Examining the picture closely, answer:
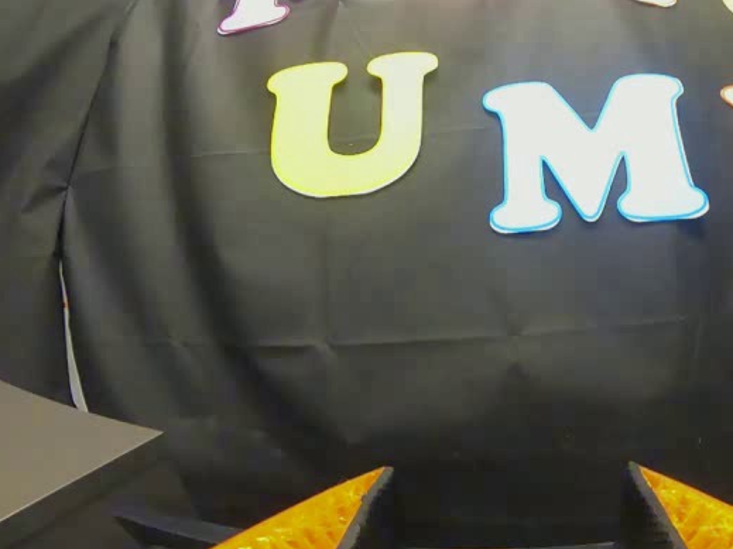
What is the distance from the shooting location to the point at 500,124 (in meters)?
0.712

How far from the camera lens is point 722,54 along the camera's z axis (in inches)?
23.70

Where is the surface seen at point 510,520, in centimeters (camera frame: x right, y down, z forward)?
(21.6, 48.7, 66.5)

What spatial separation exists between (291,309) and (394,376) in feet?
0.711

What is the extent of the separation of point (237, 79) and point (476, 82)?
1.604 feet

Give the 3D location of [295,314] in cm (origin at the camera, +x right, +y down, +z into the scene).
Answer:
(-12.3, 7.4, 78.5)

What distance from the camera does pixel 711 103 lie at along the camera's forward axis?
59.9 centimetres

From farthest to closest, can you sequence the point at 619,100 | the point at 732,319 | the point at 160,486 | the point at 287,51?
the point at 287,51 → the point at 619,100 → the point at 732,319 → the point at 160,486

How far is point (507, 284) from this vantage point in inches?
26.69

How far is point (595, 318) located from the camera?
24.77 inches

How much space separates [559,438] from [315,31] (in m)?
1.003

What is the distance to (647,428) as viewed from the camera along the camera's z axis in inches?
23.37

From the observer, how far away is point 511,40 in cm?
72.4

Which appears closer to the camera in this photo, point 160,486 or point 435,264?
point 160,486

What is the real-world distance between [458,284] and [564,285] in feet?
0.536

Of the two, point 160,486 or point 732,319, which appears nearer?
point 160,486

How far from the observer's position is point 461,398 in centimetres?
68.9

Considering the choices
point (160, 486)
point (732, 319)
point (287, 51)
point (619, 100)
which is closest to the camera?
point (160, 486)

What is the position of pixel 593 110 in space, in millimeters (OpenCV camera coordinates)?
(355, -324, 660)

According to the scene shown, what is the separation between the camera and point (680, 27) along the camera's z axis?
631mm

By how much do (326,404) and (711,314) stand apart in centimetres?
66.0

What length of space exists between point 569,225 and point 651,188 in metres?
0.154

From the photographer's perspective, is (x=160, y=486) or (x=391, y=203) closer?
(x=160, y=486)
